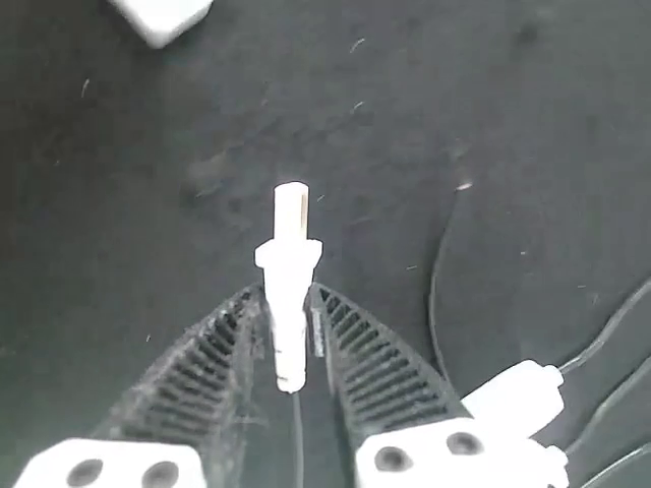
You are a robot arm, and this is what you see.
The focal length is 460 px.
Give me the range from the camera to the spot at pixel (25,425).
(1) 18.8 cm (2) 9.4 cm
(1)
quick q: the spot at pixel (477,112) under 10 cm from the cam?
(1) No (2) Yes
(1)
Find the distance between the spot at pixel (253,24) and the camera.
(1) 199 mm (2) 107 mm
(1)
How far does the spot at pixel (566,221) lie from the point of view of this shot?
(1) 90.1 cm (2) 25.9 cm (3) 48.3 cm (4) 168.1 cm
(2)
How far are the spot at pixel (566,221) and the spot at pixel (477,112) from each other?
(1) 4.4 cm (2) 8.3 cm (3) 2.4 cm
(2)
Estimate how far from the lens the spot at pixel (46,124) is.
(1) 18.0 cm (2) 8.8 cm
(1)
